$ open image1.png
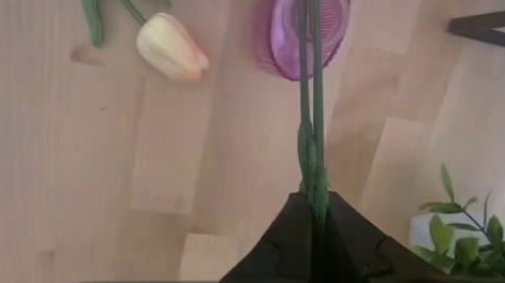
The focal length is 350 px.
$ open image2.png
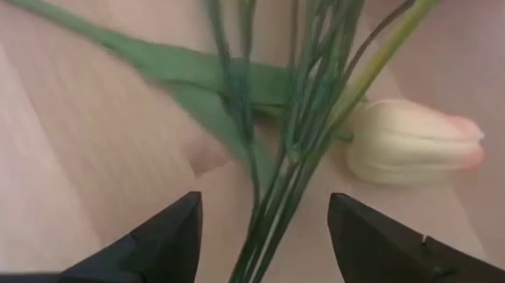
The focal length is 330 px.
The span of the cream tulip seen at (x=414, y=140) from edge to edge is 3.2 centimeters.
